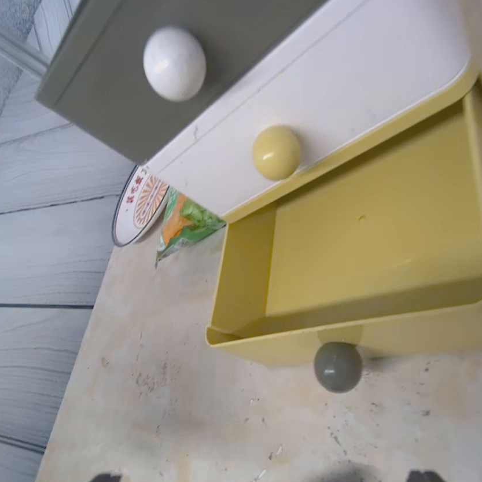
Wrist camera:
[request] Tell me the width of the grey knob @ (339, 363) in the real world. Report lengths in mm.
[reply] ~27 mm
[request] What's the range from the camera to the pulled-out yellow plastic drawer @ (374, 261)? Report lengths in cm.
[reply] ~27.3 cm
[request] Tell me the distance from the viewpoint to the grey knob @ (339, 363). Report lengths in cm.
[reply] ~22.1 cm
